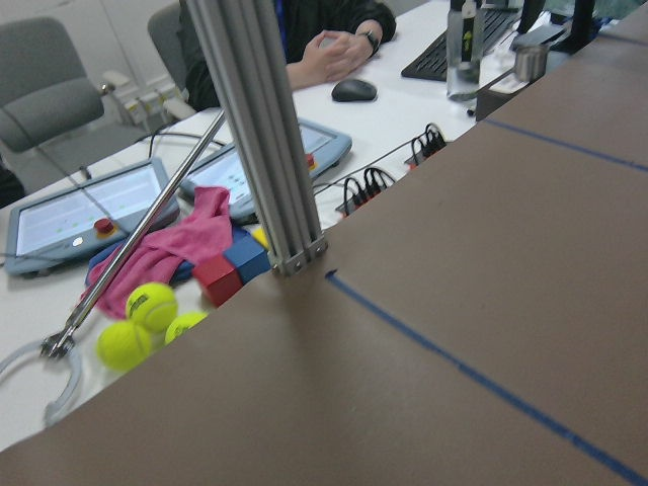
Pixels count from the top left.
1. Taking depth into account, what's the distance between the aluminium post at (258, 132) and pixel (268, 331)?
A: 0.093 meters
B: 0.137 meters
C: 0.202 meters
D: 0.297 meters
C
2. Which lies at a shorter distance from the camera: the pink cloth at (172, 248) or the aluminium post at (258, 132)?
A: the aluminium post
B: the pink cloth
A
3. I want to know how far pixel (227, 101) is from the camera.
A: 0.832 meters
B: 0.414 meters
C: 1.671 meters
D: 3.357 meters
B
